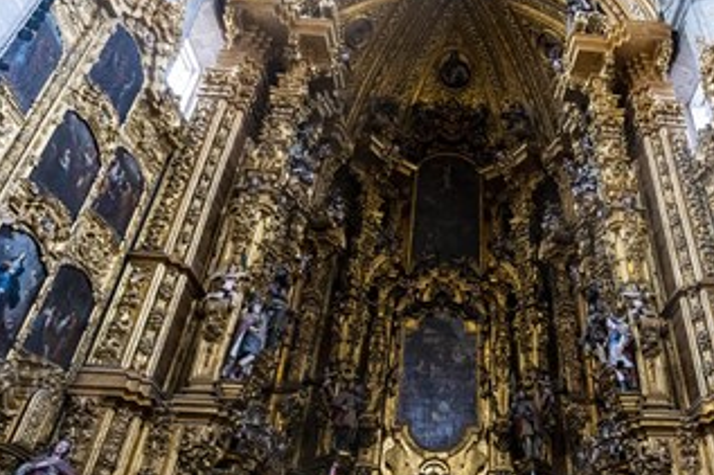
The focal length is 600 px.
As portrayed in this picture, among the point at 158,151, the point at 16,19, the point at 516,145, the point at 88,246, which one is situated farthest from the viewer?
the point at 516,145

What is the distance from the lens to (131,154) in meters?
11.3

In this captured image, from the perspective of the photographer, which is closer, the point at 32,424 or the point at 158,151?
the point at 32,424

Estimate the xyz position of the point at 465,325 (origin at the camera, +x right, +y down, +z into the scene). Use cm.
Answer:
(309, 248, 1647)

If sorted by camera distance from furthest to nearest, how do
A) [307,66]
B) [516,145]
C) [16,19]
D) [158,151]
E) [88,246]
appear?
[516,145], [307,66], [158,151], [88,246], [16,19]

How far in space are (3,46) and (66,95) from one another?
3648mm

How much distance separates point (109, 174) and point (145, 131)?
129 cm

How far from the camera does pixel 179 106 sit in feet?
42.1

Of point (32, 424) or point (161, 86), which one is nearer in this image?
point (32, 424)

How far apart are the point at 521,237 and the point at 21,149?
12214mm

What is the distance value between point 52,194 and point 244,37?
688 cm

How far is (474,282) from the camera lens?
1708cm

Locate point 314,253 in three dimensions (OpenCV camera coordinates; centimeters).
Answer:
(-97, 48, 1631)

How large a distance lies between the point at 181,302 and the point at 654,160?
9.43 metres

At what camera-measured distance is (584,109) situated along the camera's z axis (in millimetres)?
14736

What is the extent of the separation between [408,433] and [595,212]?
6.96 meters

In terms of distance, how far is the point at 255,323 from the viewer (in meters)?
11.0

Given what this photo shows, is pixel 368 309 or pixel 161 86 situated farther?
pixel 368 309

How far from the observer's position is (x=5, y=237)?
853 cm

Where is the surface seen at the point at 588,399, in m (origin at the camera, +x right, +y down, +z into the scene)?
(5.24, 3.66, 12.53)

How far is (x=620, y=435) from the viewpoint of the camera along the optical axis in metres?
9.58

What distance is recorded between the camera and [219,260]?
11743 millimetres

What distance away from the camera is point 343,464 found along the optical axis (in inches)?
524
